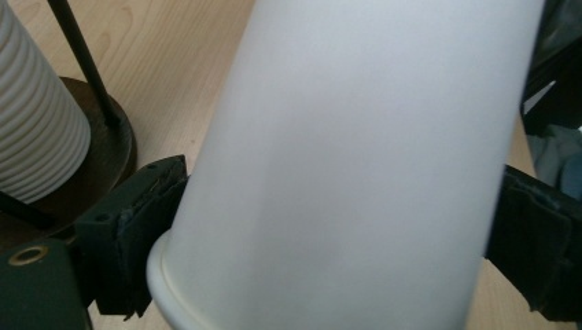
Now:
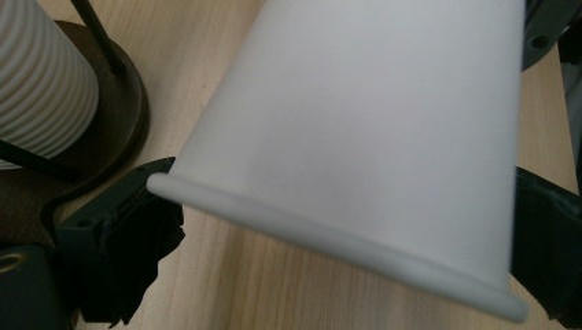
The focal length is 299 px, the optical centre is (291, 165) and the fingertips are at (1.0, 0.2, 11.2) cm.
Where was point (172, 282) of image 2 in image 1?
out of view
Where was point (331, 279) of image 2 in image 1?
out of view
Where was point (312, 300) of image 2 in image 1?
out of view
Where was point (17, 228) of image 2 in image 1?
out of view
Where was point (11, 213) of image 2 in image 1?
out of view
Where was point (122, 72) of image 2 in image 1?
[116, 124]
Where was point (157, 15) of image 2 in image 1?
[156, 77]
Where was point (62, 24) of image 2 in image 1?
[66, 80]
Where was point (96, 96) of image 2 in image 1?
[87, 144]
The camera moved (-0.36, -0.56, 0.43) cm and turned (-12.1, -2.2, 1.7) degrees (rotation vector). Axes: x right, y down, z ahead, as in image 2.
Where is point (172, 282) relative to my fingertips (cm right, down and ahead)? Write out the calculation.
Same point in image 1: out of view, so can't triangulate
Estimated depth ≈ 15.0 cm
Right of the camera = (x - centre x) · depth / focal length = (172 - 291) · 15.0 / 299 = -6.0 cm
Down from the camera = (y - centre y) · depth / focal length = (282 - 165) · 15.0 / 299 = 5.9 cm
Offset = (right, down, depth) - fingertips = (-6.0, 5.9, 15.0) - (1.0, 0.2, 11.2) = (-7.0, 5.7, 3.8) cm
If I closed now, would that point be between the fingertips? no
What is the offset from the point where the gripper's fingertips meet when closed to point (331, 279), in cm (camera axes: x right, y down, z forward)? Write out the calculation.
Same point in image 1: out of view, so can't triangulate
Estimated depth ≈ 16.1 cm
Right of the camera = (x - centre x) · depth / focal length = (331 - 291) · 16.1 / 299 = 2.2 cm
Down from the camera = (y - centre y) · depth / focal length = (279 - 165) · 16.1 / 299 = 6.1 cm
Offset = (right, down, depth) - fingertips = (2.2, 6.1, 16.1) - (1.0, 0.2, 11.2) = (1.2, 5.9, 4.9) cm
If I closed now, would that point be between the fingertips? no
